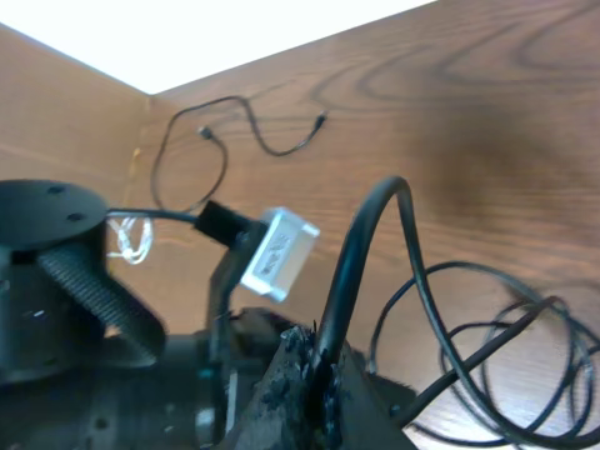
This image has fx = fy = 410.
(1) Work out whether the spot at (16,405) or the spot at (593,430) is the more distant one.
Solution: the spot at (593,430)
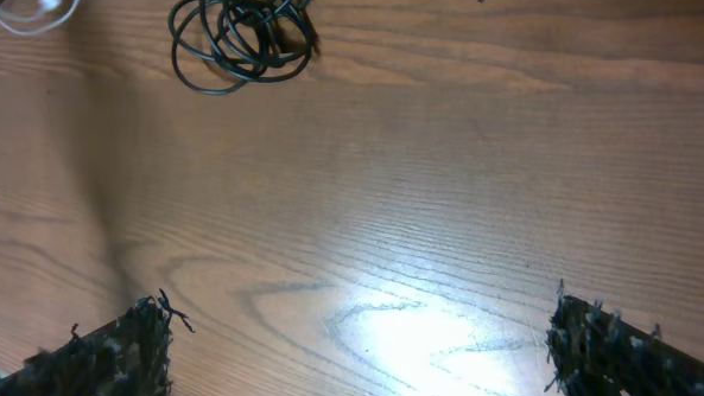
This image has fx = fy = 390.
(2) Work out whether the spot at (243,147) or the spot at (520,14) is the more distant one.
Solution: the spot at (243,147)
